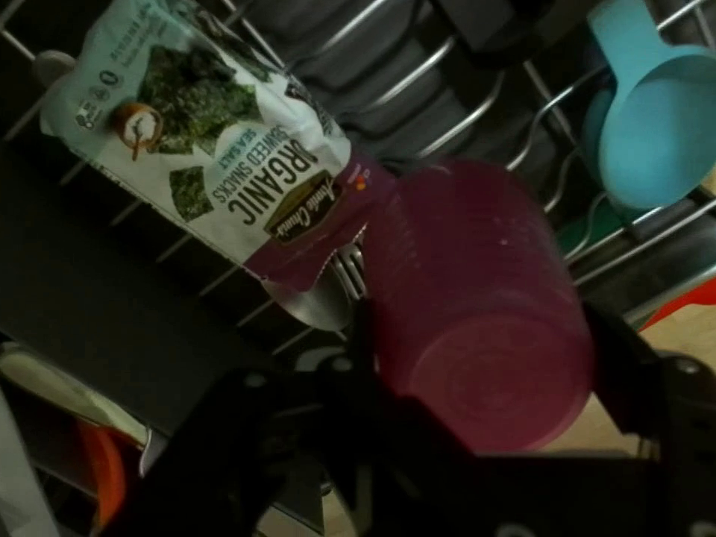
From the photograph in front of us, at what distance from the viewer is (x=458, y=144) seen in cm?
28.9

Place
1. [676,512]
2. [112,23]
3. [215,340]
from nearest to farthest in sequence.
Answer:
[676,512] → [112,23] → [215,340]

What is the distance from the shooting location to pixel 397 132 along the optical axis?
0.284 m

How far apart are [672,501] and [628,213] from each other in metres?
0.242

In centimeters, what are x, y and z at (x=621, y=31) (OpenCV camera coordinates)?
(10.3, -9.3, 21.2)

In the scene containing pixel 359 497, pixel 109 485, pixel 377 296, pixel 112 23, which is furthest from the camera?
pixel 109 485

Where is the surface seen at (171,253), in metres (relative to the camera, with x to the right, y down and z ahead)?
(-0.103, -0.008, 0.305)

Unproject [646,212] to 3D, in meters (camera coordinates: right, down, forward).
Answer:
(0.150, -0.029, 0.281)

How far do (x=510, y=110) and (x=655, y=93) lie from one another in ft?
0.218

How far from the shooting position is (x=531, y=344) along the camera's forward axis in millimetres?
137

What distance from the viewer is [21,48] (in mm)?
246

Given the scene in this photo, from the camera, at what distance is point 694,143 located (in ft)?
0.838

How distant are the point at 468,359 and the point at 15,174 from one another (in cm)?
23.2

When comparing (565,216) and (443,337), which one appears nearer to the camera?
(443,337)

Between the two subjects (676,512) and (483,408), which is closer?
(676,512)

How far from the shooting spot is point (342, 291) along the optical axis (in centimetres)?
29.8

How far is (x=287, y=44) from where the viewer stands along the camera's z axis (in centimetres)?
25.7

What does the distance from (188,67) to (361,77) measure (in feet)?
0.310

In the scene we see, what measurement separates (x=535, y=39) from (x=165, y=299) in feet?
0.707

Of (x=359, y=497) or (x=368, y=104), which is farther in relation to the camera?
(x=368, y=104)

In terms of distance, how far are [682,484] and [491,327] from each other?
61 millimetres

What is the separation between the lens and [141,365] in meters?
0.244

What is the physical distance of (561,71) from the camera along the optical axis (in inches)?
10.25
